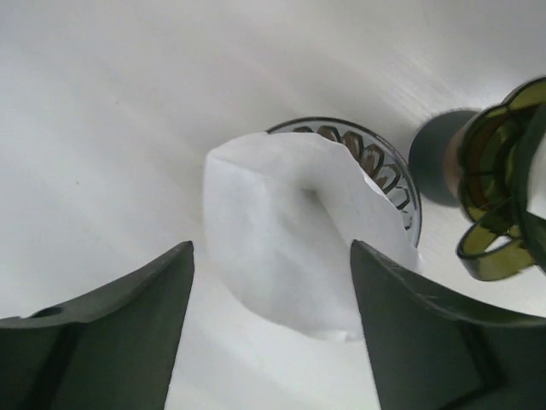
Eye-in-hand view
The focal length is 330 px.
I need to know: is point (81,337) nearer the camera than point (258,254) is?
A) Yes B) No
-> A
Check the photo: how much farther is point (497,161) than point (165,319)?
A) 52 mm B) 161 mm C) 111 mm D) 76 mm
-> D
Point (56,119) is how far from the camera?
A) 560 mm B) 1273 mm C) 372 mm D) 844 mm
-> C
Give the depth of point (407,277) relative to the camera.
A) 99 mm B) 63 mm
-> A
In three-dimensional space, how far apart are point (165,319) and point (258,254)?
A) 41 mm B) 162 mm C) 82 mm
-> C
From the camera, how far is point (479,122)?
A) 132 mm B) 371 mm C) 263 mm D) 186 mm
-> D
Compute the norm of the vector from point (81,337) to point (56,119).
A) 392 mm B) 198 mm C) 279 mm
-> A
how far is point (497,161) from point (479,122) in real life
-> 24 mm.
